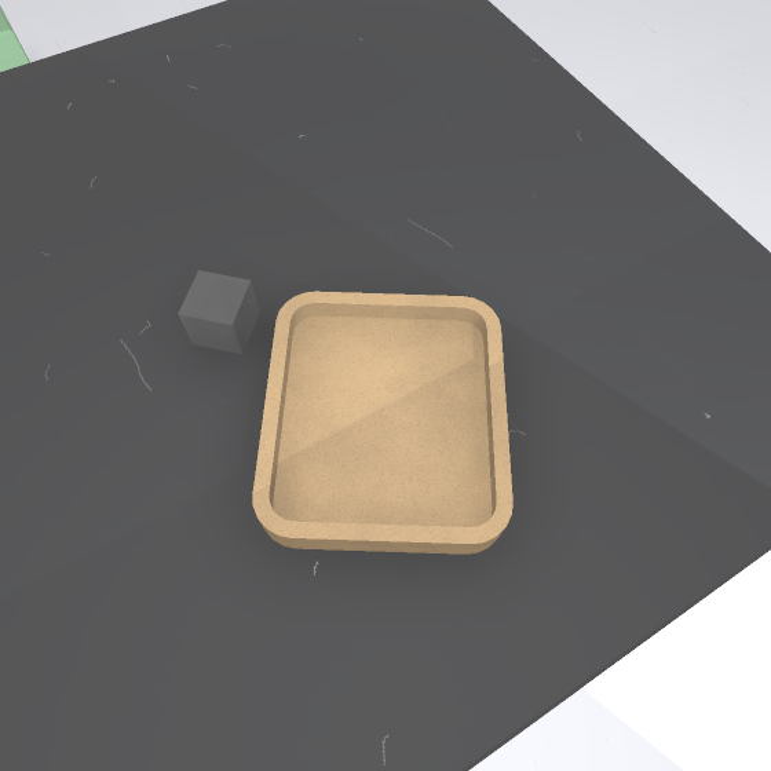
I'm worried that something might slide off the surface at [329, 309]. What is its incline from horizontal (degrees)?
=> 86
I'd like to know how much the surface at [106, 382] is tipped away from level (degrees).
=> 0
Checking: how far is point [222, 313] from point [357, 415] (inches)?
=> 3.7
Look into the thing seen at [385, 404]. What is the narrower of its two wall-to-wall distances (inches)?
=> 4.4
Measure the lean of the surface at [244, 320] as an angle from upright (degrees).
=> 0
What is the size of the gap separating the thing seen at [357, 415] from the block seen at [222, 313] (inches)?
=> 0.7
